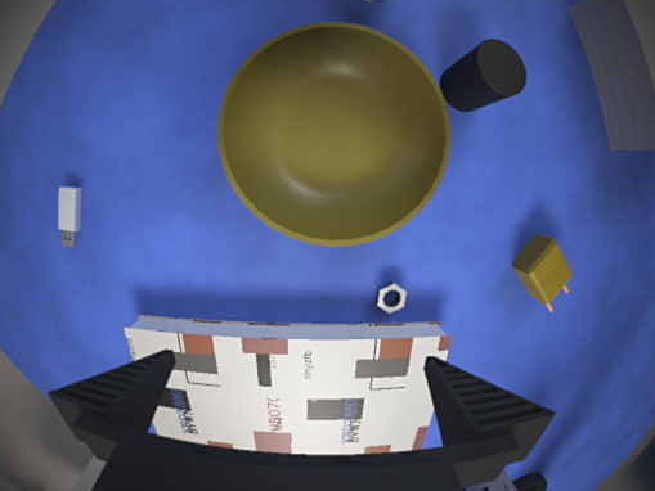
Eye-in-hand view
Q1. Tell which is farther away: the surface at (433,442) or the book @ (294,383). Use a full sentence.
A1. Seen from the camera, of the surface at (433,442) and the book @ (294,383) the further one is the surface at (433,442).

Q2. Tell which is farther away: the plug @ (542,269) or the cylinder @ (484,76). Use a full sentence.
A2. Seen from the camera, of the plug @ (542,269) and the cylinder @ (484,76) the further one is the plug.

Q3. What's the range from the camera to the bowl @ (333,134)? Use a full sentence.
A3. From where the picture was taken, the bowl @ (333,134) is about 155 mm away.

